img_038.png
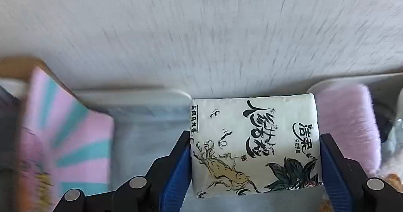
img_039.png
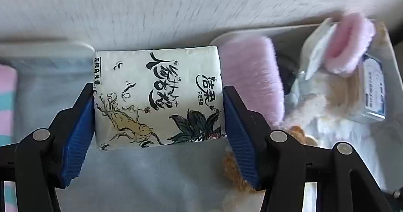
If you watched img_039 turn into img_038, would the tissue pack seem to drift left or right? right
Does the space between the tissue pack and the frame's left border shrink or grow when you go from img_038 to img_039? shrink
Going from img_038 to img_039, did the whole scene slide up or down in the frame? up
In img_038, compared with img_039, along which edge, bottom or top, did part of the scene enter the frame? top
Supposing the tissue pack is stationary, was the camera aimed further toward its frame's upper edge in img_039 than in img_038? no
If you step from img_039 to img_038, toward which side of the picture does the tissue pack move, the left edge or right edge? right edge
